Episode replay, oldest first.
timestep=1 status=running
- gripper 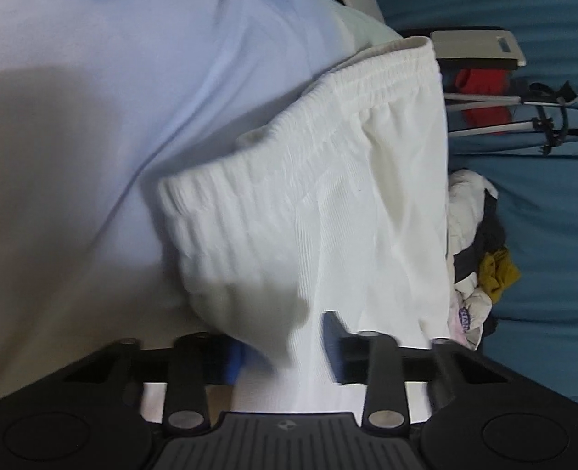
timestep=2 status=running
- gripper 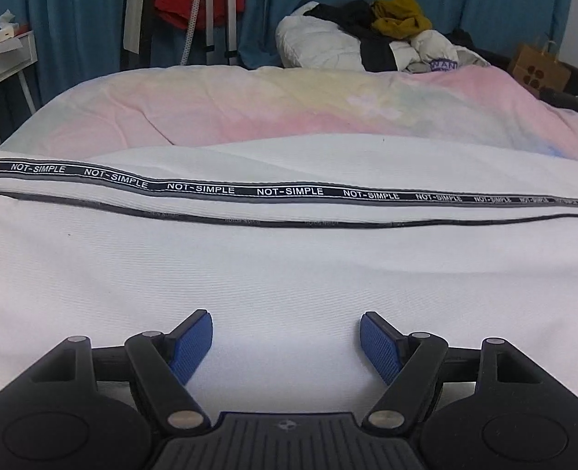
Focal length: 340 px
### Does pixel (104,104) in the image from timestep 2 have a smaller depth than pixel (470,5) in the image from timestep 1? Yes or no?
Yes.

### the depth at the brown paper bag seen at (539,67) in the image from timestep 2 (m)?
1.22 m.

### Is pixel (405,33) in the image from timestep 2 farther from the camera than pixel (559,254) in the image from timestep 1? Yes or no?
No.

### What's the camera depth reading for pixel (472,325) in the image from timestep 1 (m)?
1.27 m.

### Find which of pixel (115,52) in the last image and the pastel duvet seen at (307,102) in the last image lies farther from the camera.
Pixel (115,52) in the last image.

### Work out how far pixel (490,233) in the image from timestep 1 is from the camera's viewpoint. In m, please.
1.35 m.

